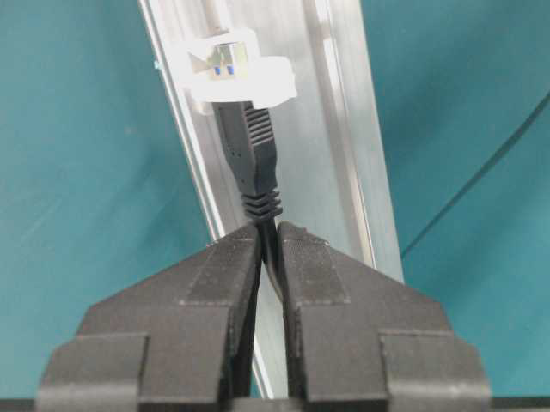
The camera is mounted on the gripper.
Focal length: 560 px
Compute the depth of the spot at pixel (176, 189) in camera coordinates. Reply in plain English. -> Relative to the camera, the spot at pixel (176, 189) sits at a depth of 19.3 centimetres.
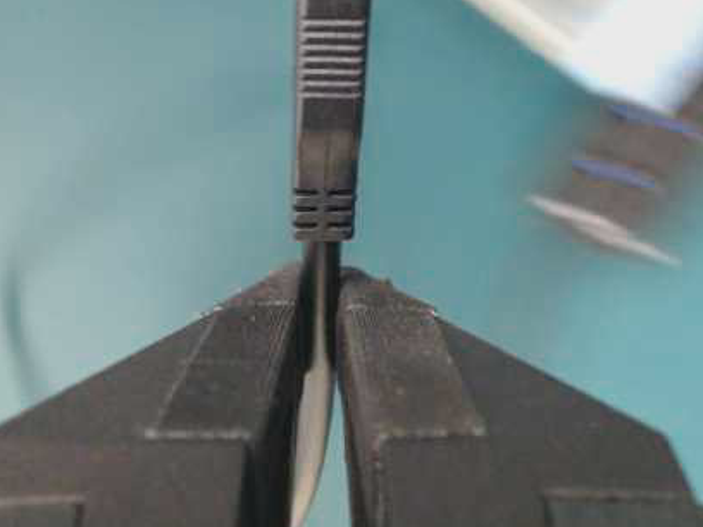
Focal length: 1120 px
Compute the depth of the spot at pixel (288, 371) in camera coordinates. Reply in plain English. -> Relative to the camera, the spot at pixel (288, 371) sits at a depth of 12.6 centimetres.
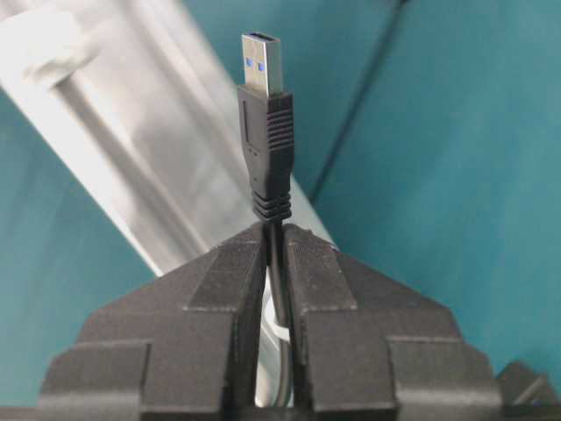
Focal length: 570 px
Compute the depth of the spot at pixel (38, 220) in camera coordinates. Reply in plain English. -> Relative to the camera, the spot at pixel (38, 220) sits at a depth of 20.9 centimetres.
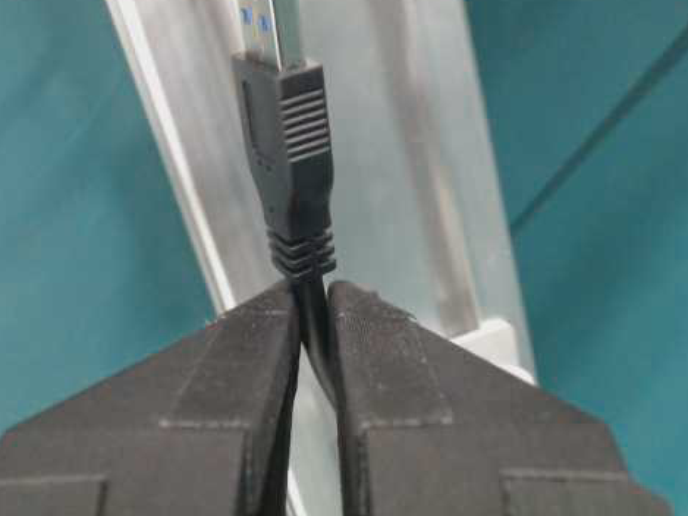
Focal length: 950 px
Compute the depth of the silver rail at (405, 129) in camera coordinates. Reply in plain English. -> Relative to the camera, the silver rail at (405, 129) sits at a depth of 19.6 centimetres.
